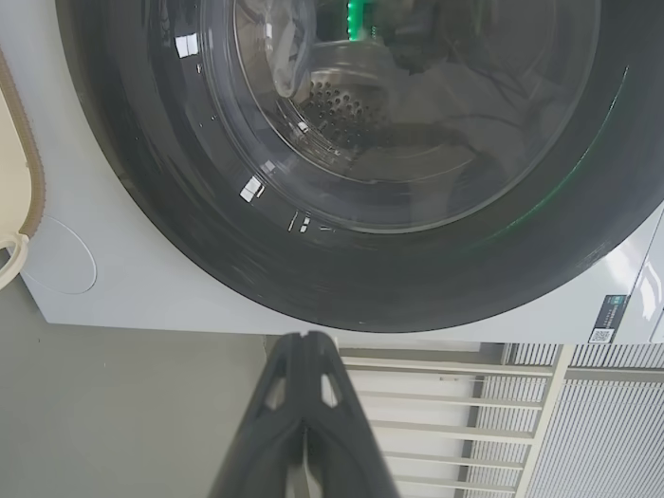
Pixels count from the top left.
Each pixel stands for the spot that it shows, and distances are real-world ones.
- How far apart, point to point, are the spot at pixel (317, 238) and the spot at pixel (169, 177)?
- 136 mm
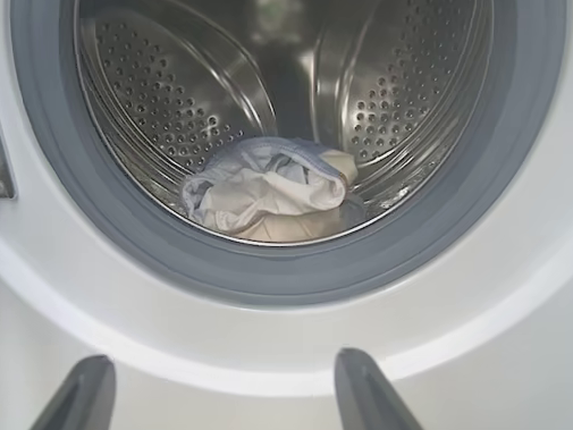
- How far apart, point to point, are the spot at pixel (483, 296) and the spot at pixel (84, 294)?
- 292 mm
